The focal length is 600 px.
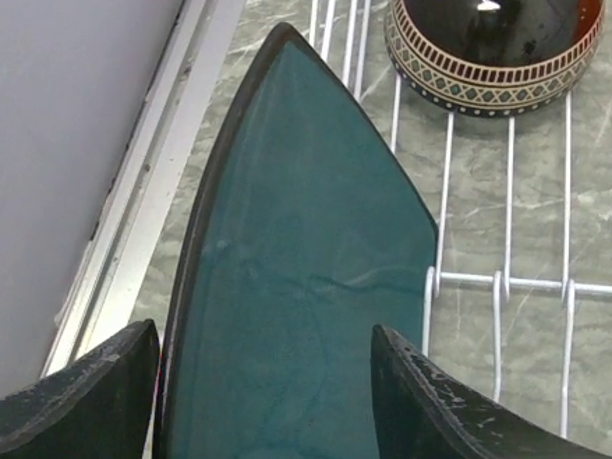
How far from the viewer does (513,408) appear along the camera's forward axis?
0.296 meters

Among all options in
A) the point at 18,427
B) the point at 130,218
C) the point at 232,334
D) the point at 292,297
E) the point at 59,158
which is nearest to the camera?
the point at 18,427

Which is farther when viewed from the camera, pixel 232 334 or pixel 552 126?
pixel 552 126

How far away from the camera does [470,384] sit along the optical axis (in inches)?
11.89

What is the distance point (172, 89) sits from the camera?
0.409 meters

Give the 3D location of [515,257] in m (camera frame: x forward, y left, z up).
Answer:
(0.320, -0.110, -0.015)

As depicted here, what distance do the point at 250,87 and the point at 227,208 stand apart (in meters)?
0.033

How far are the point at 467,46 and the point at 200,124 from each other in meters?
0.175

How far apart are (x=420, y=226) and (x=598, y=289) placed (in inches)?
4.11

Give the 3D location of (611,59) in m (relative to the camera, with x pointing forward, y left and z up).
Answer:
(0.349, -0.172, 0.096)

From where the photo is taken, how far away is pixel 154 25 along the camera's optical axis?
41.8 centimetres

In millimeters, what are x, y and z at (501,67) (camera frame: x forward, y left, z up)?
(290, -92, 76)

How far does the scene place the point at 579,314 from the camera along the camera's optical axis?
30.8 cm

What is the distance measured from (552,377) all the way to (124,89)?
1.022 ft

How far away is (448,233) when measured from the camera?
32.9cm

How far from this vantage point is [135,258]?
363mm

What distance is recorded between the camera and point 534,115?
1.122 ft

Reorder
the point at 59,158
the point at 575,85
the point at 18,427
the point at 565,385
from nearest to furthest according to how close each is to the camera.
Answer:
the point at 18,427 → the point at 565,385 → the point at 575,85 → the point at 59,158

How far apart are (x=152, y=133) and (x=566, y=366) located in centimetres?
28.5

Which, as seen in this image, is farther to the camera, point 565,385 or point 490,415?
point 565,385

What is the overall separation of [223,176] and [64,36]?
0.792 ft

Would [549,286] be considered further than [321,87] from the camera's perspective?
Yes

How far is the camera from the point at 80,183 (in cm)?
37.4
